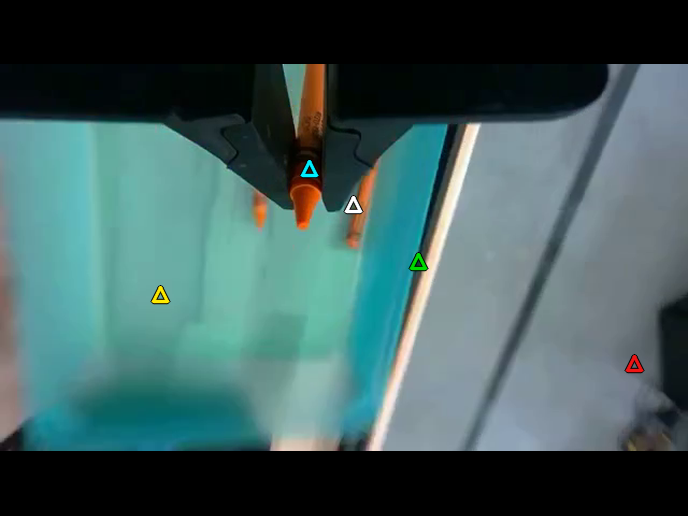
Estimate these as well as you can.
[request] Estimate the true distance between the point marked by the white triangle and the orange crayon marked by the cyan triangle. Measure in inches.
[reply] As the crow flies, the point marked by the white triangle to the orange crayon marked by the cyan triangle is 5.9 inches.
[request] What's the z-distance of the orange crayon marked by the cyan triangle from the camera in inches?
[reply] Measured from the camera, the orange crayon marked by the cyan triangle is 3.6 inches away.
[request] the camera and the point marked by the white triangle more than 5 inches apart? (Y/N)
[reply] Y
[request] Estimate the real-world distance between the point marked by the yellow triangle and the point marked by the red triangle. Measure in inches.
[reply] The direct distance between the point marked by the yellow triangle and the point marked by the red triangle works out to 91.7 inches.
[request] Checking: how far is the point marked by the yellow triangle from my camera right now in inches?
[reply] In camera coordinates, the point marked by the yellow triangle has a depth of 9.0 inches.
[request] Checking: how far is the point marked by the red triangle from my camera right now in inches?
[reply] The point marked by the red triangle has a depth from the camera of 70.4 inches.
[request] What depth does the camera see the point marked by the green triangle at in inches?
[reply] The camera sees the point marked by the green triangle at a depth of 10.0 inches.
